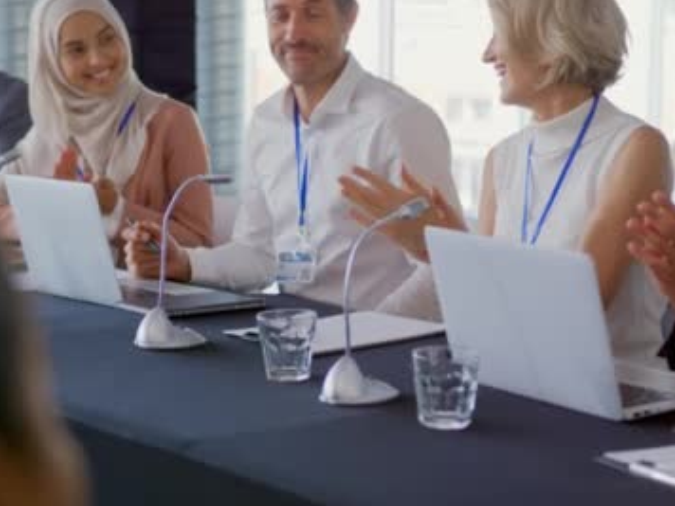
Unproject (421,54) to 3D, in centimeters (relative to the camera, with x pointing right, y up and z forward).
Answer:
(45, 105, 798)

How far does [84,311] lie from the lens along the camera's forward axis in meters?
2.96

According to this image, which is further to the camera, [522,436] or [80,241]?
[80,241]

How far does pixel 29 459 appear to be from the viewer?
0.40 meters

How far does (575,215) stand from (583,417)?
89 centimetres

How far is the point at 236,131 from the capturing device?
721cm

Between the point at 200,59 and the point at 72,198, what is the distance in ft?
13.9

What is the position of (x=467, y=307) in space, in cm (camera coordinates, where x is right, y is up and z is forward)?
(19, -8, 219)

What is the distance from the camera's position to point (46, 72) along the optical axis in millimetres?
3981

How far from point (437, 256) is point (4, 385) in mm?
1825

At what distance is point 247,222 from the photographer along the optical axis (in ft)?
11.8

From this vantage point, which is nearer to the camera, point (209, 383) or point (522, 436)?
point (522, 436)

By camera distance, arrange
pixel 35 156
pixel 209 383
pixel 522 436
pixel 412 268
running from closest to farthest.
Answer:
pixel 522 436, pixel 209 383, pixel 412 268, pixel 35 156

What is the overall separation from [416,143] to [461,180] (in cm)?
473

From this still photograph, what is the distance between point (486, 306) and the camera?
214 cm

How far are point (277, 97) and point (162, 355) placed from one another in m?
1.23

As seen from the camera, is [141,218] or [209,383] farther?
[141,218]

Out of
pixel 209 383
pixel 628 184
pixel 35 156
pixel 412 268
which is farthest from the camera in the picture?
pixel 35 156

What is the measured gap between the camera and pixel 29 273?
129 inches

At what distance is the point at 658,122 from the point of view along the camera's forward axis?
7.84 m

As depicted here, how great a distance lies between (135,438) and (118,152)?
1.97 m

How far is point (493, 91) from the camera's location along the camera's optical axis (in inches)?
316

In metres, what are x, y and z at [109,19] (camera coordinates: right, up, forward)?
(-0.60, 0.61, 3.96)
